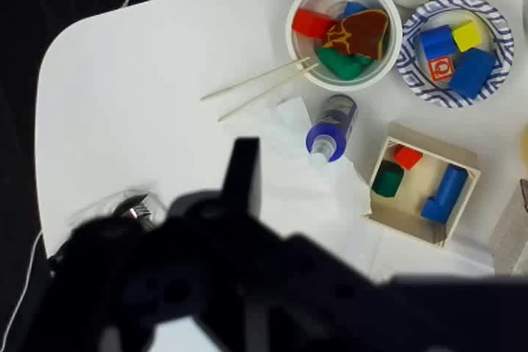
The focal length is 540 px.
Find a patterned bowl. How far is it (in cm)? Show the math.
Pixel: (452, 10)
Edge pixels: (403, 39), (511, 63)
Span in the image = √((511 - 403)² + (63 - 39)²) = 111 px
Real span ≈ 14.2 cm
Distance from the camera = focal length · real span / span in the image = 540 · 14.2 / 111 = 69.1 cm
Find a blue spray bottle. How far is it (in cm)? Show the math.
Pixel: (327, 137)
Edge pixels: (315, 122), (348, 138)
Span in the image = √((348 - 315)² + (138 - 122)²) = 37 px
Real span ≈ 4.6 cm
Distance from the camera = focal length · real span / span in the image = 540 · 4.6 / 37 = 67.1 cm
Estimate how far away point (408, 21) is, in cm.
71.3
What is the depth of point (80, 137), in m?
0.907
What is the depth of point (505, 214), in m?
0.766
